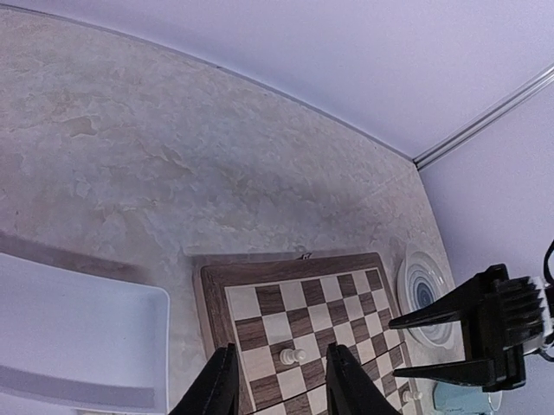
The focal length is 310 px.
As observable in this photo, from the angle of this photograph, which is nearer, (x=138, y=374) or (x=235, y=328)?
(x=138, y=374)

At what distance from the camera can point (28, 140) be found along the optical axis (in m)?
0.233

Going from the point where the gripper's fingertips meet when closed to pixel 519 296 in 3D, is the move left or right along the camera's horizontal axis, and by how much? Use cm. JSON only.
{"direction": "right", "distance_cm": 13.6}

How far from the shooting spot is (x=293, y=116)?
52.7cm

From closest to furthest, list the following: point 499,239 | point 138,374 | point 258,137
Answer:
point 138,374 < point 258,137 < point 499,239

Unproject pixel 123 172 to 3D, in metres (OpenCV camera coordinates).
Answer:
(-0.162, -0.037, 0.291)

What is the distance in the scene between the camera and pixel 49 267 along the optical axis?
181 millimetres

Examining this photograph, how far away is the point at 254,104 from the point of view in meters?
0.477

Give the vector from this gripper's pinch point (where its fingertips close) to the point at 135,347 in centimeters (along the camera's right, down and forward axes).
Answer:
(-12.3, 6.8, 12.8)

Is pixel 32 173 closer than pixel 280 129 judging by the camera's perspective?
Yes

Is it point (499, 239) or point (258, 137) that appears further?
point (499, 239)

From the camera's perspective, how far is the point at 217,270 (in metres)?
0.282

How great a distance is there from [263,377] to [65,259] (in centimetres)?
20.8

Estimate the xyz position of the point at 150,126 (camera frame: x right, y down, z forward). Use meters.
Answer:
(-0.153, -0.097, 0.336)

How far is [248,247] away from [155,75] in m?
0.269

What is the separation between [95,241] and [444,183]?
0.854m

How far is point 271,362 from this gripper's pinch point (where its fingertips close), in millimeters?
198

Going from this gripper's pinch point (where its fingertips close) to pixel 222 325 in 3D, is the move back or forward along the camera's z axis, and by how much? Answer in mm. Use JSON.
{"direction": "forward", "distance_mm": 163}

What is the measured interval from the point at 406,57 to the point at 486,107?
1.114 feet

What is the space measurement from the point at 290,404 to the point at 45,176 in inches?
12.74

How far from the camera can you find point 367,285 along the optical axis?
40.1cm

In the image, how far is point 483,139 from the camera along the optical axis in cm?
70.3

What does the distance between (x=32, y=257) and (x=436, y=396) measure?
60.0 cm

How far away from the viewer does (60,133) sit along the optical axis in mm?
260

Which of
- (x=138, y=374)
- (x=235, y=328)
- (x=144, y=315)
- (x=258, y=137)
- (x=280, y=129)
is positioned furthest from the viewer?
(x=280, y=129)

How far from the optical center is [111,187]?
27.6 cm

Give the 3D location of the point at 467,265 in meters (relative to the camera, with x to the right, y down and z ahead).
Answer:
(0.497, 0.152, 0.691)
